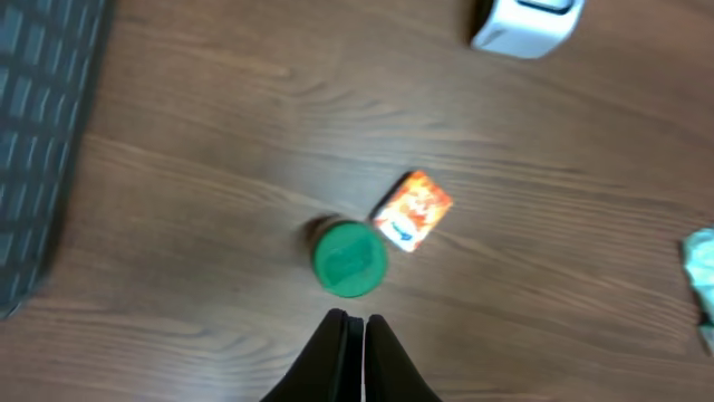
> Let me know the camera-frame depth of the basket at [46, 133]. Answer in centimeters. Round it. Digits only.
27
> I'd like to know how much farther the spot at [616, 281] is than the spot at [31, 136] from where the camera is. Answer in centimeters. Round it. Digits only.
21
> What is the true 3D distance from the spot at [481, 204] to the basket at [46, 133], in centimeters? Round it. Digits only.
41
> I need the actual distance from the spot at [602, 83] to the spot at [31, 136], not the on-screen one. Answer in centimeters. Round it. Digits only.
58
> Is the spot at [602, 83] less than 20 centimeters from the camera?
nope
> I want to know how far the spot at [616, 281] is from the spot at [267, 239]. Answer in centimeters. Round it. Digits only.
44
